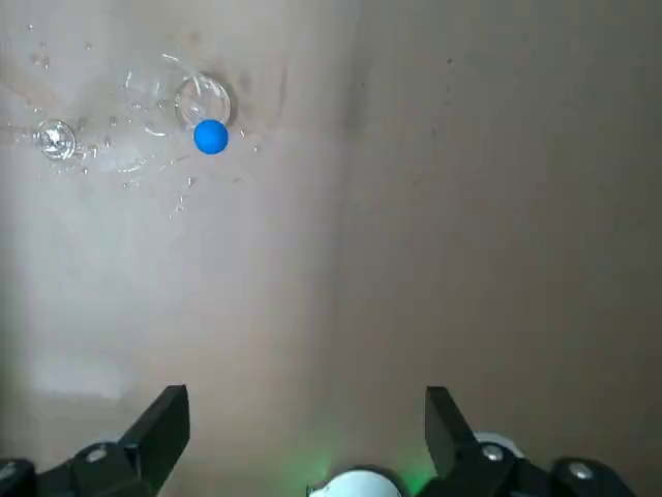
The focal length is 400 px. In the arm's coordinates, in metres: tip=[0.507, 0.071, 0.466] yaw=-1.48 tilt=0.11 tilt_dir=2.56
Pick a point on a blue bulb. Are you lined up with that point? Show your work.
Blue bulb: at (210, 135)
Going straight down, the gripper lands at: (348, 224)
Gap right in the picture: about -0.127 m
Gap up in the picture: about 0.118 m
Picture right, in the arm's axes = (cos(yaw), sin(yaw)) = (cos(-1.48), sin(-1.48)) = (0.091, -0.996)
Picture up, in the arm's axes = (-sin(yaw), cos(yaw)) = (0.996, 0.091)
Move = gap right * picture right + gap up * picture up = -0.127 * (0.091, -0.996) + 0.118 * (0.996, 0.091) = (0.106, 0.137) m
Goal = tip + move = (0.507, 0.071) + (0.106, 0.137) = (0.613, 0.208) m
Length of the move = sqrt(0.106^2 + 0.137^2) = 0.173 m
Lined up (within 0.02 m)? 0.173 >= 0.02, so no
